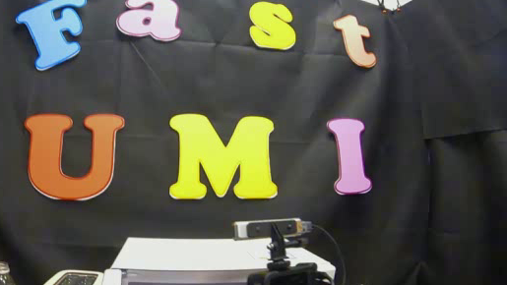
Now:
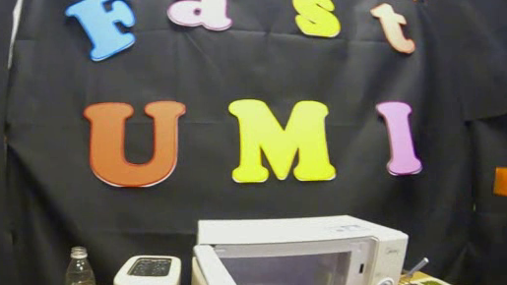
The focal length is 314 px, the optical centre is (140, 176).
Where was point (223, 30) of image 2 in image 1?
[171, 41]
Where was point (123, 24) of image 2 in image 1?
[70, 32]
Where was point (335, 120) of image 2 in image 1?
[281, 136]
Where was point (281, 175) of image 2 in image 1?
[219, 192]
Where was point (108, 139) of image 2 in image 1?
[47, 151]
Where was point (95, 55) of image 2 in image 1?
[40, 64]
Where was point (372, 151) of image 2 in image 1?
[319, 169]
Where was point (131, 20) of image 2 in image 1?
[78, 28]
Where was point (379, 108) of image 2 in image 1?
[330, 125]
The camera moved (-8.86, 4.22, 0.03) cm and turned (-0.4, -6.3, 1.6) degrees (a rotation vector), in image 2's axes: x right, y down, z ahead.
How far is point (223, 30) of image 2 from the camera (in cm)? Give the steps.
Match in image 1: (171, 41)
Lens distortion: too large to triangulate
Estimated depth ≈ 93.8 cm
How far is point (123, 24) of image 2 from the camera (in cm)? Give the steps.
Match in image 1: (70, 32)
Lens distortion: too large to triangulate
Estimated depth ≈ 99.2 cm
